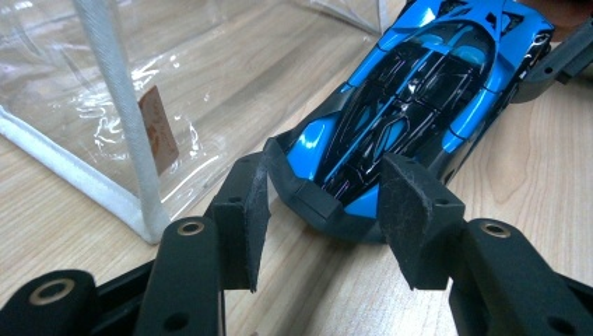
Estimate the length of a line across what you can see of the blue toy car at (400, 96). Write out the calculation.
Actual size ≈ 6.1 cm
Opposite edges: (365, 60), (463, 159)
Size in the image = √((463 - 365)² + (159 - 60)²) = 139 px
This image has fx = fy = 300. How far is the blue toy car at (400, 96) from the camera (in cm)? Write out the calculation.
Distance = focal length × actual size / size in the image = 300 × 6.1 / 139 = 13.2 cm
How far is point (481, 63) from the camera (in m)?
0.134
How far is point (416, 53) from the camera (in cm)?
13.8
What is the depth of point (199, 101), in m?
0.185
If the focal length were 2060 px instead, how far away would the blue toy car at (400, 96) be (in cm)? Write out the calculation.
Distance = focal length × actual size / size in the image = 2060 × 6.1 / 139 = 90.4 cm
